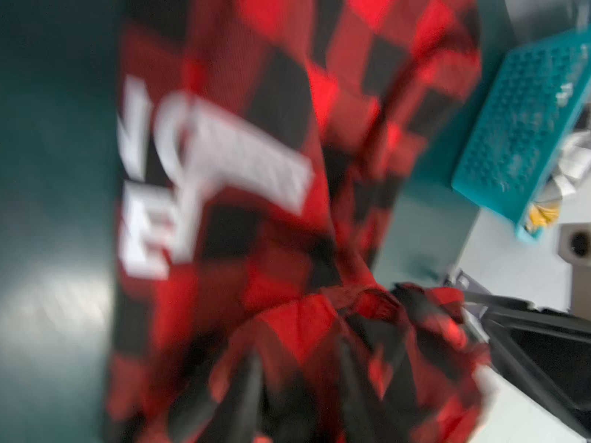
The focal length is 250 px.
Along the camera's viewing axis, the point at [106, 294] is 13cm out.
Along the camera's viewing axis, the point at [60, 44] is 10cm out.
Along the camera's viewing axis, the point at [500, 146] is 31cm out.
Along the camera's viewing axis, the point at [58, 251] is 12cm out.
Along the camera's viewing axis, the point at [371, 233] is 23cm out.
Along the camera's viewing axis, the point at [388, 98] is 19cm out.
